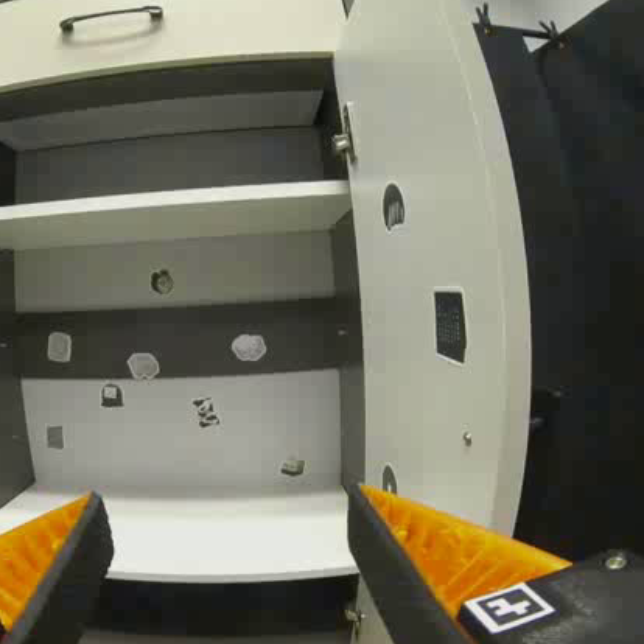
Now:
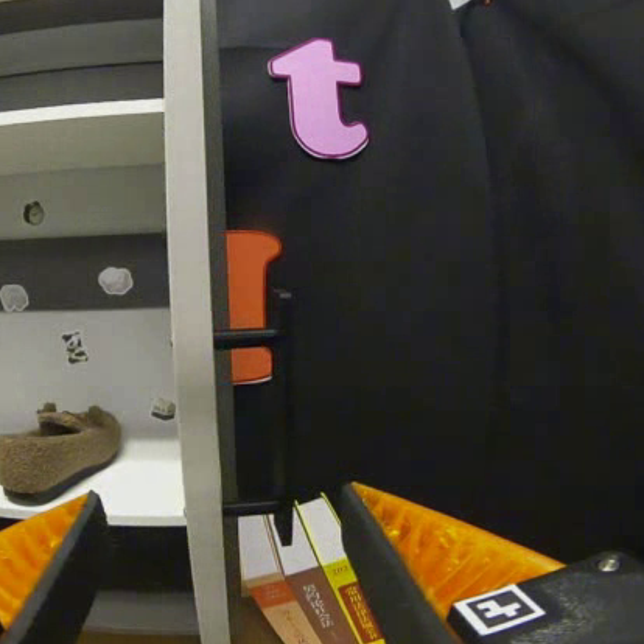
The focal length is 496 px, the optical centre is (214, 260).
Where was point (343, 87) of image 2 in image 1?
hidden
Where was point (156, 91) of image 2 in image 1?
[280, 156]
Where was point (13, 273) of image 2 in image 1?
[140, 340]
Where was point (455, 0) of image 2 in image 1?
[530, 46]
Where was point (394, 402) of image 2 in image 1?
hidden
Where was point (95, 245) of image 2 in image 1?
[228, 312]
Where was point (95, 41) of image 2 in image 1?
[233, 107]
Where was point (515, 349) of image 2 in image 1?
[611, 389]
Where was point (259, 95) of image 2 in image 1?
hidden
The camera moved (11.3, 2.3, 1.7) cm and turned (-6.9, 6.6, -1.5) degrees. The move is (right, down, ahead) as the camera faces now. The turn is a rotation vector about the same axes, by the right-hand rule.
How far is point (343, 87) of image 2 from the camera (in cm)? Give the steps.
Match in image 1: hidden, so can't triangulate
Estimated depth ≈ 89.5 cm
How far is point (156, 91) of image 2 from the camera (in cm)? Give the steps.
Match in image 1: (280, 156)
Lens distortion: too large to triangulate
Estimated depth ≈ 72.4 cm
